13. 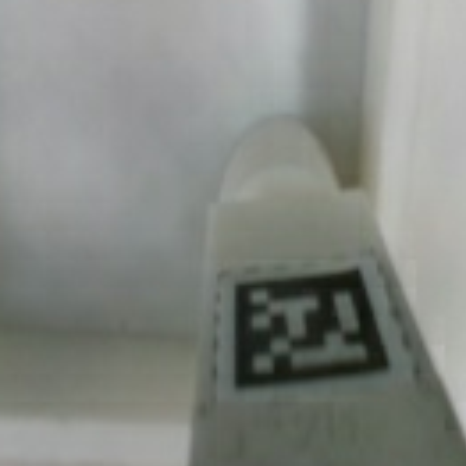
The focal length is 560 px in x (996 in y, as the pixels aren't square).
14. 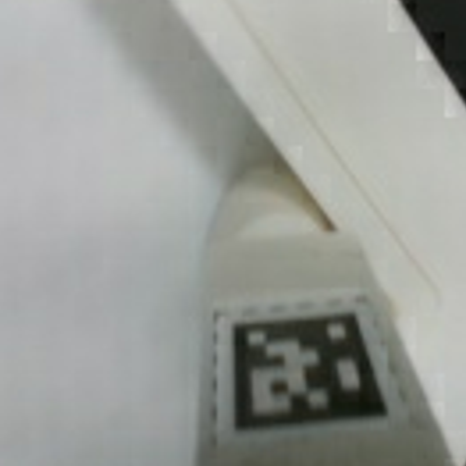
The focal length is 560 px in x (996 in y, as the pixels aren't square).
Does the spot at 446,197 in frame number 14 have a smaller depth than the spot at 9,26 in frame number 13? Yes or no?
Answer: yes
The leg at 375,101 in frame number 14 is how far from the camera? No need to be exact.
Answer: roughly 11 cm
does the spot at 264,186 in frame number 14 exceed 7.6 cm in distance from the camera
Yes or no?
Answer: yes
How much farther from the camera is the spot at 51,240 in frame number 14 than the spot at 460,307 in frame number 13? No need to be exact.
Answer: 2 cm
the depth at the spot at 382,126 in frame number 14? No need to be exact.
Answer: roughly 11 cm
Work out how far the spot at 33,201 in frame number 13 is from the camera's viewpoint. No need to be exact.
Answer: roughly 15 cm
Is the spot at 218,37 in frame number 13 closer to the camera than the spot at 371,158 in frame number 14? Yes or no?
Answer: no
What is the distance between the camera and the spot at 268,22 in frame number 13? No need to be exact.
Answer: roughly 14 cm
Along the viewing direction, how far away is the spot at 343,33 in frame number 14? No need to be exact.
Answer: roughly 11 cm
